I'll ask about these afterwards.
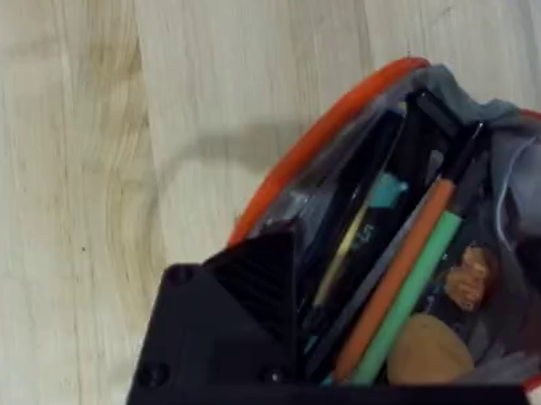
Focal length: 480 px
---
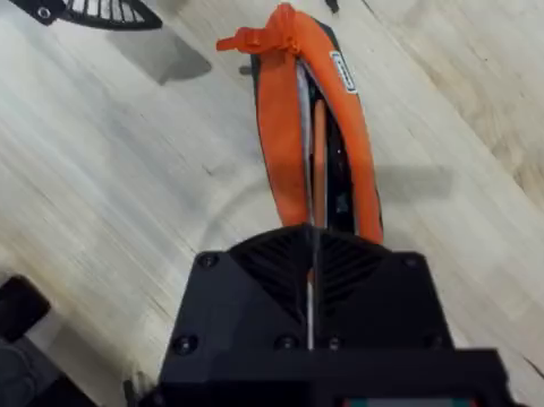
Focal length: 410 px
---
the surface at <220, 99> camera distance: 38.8cm
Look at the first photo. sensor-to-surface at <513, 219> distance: 21.6cm
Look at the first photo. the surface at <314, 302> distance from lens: 24.8cm
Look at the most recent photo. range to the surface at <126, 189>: 40.2cm
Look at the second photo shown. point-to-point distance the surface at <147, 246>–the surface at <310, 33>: 24.7cm
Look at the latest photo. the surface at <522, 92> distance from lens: 37.2cm
